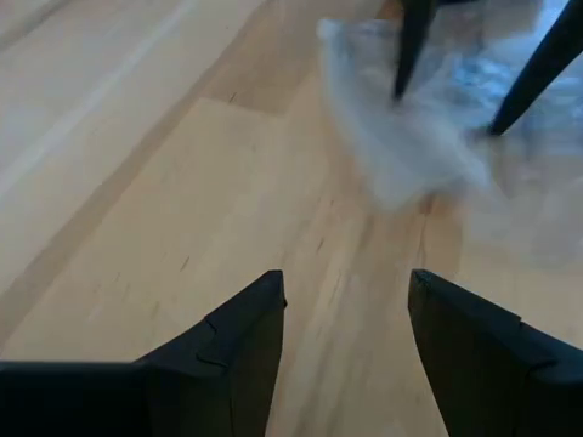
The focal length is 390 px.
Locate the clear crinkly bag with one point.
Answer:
(479, 134)

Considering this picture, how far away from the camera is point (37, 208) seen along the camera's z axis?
6.13 inches

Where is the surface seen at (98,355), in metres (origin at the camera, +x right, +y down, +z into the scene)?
(-0.060, 0.043, 0.123)

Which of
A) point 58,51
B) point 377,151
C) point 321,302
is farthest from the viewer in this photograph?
point 58,51

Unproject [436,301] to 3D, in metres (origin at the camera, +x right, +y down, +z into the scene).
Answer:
(0.031, 0.018, 0.083)

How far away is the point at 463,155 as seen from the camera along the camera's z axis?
0.17 metres

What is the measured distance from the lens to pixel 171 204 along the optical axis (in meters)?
0.16

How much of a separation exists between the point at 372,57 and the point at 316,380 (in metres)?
0.17

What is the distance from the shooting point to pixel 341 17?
24.3 cm

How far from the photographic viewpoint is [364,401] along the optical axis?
0.378 ft

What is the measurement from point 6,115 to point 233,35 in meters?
0.12

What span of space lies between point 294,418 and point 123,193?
0.11 meters

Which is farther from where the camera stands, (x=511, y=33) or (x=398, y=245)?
(x=511, y=33)

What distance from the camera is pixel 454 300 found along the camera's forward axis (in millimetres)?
81

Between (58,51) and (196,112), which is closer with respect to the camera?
(196,112)

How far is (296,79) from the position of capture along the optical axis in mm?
206

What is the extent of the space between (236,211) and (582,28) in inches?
6.03

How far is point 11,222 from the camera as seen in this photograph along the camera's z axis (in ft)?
0.50
